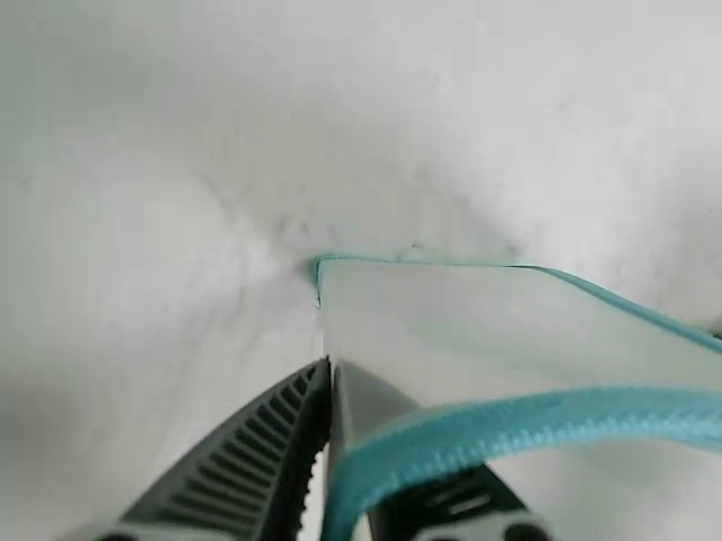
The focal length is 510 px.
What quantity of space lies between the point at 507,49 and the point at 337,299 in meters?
0.15

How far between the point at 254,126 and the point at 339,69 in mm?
51

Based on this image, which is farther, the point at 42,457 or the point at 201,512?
the point at 42,457

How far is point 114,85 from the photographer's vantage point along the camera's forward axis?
252mm

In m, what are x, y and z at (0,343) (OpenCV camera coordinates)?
(-0.186, 0.035, 0.263)

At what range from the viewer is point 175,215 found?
0.26 metres

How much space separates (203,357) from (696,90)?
0.30 meters

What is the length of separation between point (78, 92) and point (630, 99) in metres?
0.28

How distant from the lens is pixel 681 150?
0.27m

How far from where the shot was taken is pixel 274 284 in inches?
10.54

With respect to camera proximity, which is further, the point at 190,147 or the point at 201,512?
the point at 190,147

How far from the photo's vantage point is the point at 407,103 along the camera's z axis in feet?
0.85

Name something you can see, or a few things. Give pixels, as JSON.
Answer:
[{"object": "teal zip tape", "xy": [508, 423]}, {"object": "pouch", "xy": [451, 327]}]

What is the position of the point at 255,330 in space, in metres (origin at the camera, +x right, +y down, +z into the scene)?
(-0.056, 0.030, 0.270)

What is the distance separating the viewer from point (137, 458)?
0.900 ft

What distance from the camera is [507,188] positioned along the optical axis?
0.880 ft

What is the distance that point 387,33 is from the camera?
256mm
